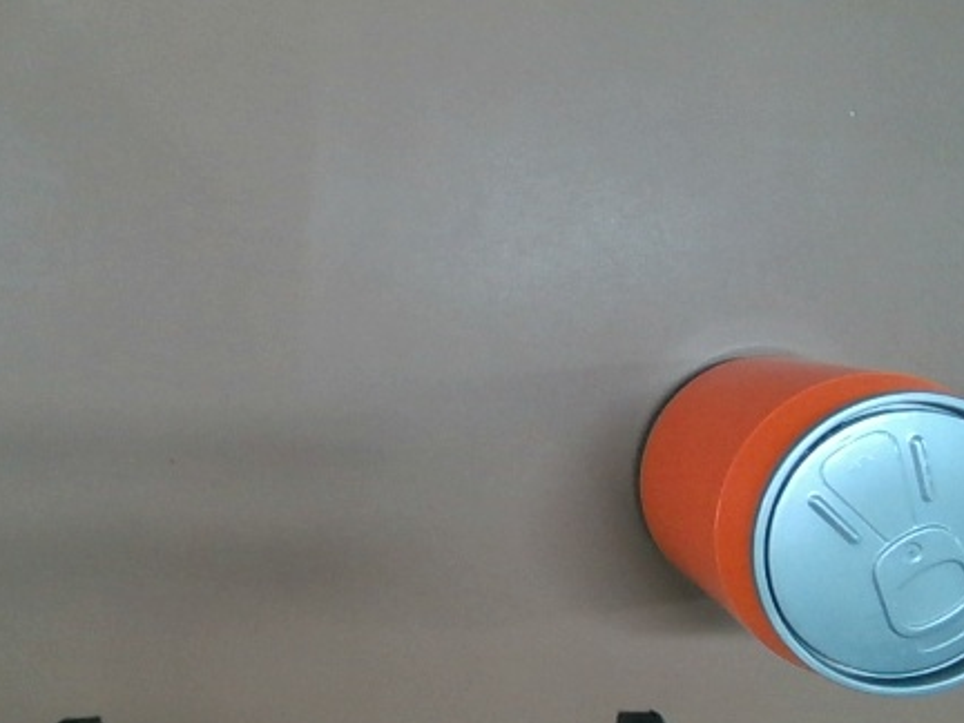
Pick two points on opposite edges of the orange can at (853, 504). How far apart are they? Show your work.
True span ~ 16.5 cm
Opposite edges: (784, 657), (912, 377)
Span in the image = sqrt((912 - 784)**2 + (657 - 377)**2) = 308 px
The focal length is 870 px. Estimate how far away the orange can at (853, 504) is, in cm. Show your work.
Depth = focal length * true span / span in the image = 870 * 16.5 / 308 = 46.6 cm
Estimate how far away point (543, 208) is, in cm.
62.7
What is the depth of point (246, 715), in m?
0.678
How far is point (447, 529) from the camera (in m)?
0.659
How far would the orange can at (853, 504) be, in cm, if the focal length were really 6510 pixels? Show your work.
Depth = focal length * true span / span in the image = 6510 * 16.5 / 308 = 348.8 cm
